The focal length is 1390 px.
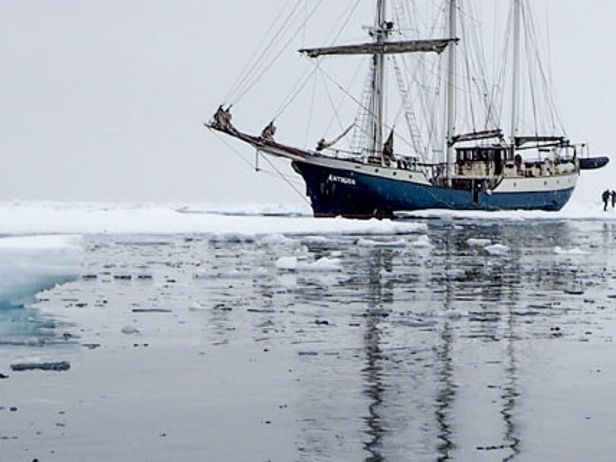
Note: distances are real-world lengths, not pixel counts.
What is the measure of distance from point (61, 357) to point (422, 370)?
4.32 meters

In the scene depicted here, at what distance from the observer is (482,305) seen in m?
23.6

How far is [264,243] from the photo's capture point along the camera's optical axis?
51027 mm

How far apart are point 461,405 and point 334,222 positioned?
5450cm

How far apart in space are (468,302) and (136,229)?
36.0m

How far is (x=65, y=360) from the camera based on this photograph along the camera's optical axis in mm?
15799

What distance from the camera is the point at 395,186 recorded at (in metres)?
75.5

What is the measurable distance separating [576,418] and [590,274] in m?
21.4

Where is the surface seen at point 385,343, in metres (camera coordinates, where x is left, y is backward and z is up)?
(-0.99, -17.64, -1.43)

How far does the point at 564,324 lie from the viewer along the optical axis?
20350mm

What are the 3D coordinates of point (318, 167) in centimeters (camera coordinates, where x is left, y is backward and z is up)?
(-60, -7388, 335)

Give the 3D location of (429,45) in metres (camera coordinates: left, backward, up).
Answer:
(-6.75, -76.91, 10.26)

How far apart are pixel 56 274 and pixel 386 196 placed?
55299 mm

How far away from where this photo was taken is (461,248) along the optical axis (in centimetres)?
4640

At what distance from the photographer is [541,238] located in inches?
2182

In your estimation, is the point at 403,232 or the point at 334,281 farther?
the point at 403,232

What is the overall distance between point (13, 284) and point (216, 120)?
49.3 m

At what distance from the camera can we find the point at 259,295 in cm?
2608

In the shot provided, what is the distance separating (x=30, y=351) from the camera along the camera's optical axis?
1704 centimetres
